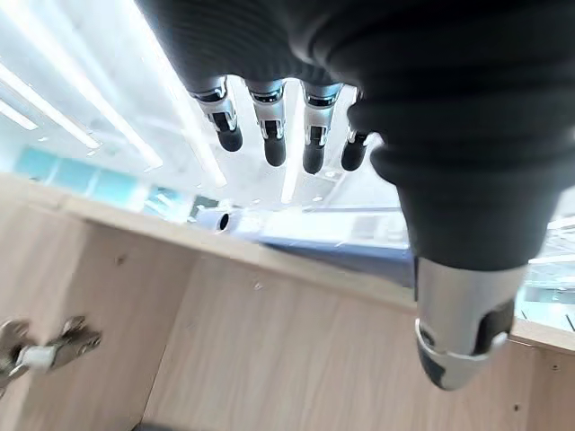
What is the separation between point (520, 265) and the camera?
6.0 centimetres

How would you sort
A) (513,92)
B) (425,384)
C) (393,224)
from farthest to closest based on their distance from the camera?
(425,384)
(393,224)
(513,92)

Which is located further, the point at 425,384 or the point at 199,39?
the point at 425,384

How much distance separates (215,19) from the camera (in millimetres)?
66

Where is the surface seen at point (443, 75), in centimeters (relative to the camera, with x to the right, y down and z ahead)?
(2.5, -2.6, 4.7)

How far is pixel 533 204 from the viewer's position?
5.3cm

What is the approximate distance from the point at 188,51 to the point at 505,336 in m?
0.117

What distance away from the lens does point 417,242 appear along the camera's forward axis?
0.234 ft

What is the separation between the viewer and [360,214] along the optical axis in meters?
0.190

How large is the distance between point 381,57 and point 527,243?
0.047 metres

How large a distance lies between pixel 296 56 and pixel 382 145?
33mm

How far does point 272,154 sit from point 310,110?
0.140 ft

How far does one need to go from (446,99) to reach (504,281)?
42 mm

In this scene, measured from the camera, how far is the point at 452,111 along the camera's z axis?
0.049 meters

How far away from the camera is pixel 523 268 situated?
6.1 cm

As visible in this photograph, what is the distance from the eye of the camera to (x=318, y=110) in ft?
0.520

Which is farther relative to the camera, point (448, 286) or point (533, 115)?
point (448, 286)

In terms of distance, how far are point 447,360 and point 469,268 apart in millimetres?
36

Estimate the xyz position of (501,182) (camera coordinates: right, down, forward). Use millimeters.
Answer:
(38, -9, 51)

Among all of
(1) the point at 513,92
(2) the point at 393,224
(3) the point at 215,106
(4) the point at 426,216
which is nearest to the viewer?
(1) the point at 513,92

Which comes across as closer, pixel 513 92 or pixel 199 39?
pixel 513 92

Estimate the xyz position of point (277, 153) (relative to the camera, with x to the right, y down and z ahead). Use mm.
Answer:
(-12, -53, 190)

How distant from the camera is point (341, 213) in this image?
7.89 inches
